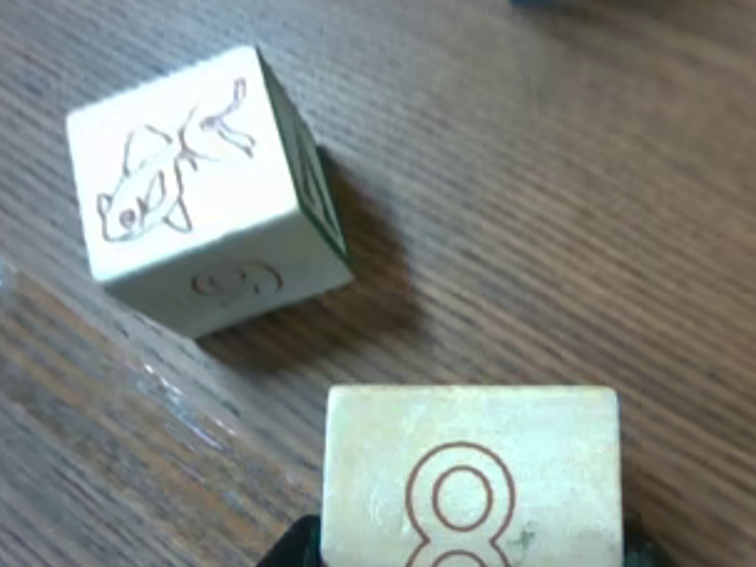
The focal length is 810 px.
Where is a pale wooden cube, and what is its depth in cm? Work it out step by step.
Pixel: (473, 471)
Opposite edges: (320, 538), (619, 541)
Apparent size = √((619 − 320)² + (541 − 538)²) = 299 px
Physical size ≈ 3.0 cm
Distance = focal length × physical size / apparent size = 810 × 3.0 / 299 = 8.1 cm
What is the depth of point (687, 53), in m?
0.142
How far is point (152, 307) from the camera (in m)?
0.117
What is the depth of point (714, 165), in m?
0.134
